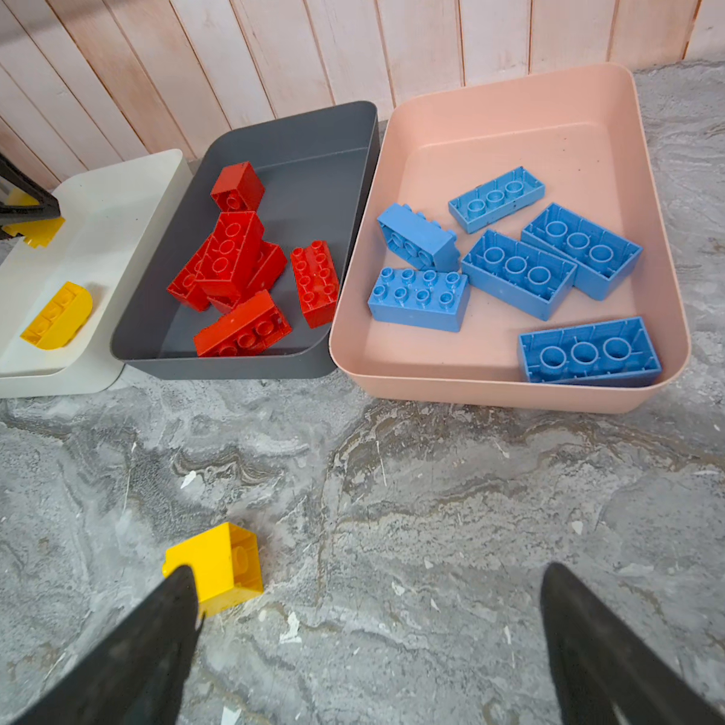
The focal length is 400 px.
Q1. Going by the picture, should the yellow lego at <220, 552> be shifted right or left to make it less off-centre?
A1. Right

Q2. Is the claim 'the yellow lego at <220, 552> is not on the left side of the photo' correct?
A2. No

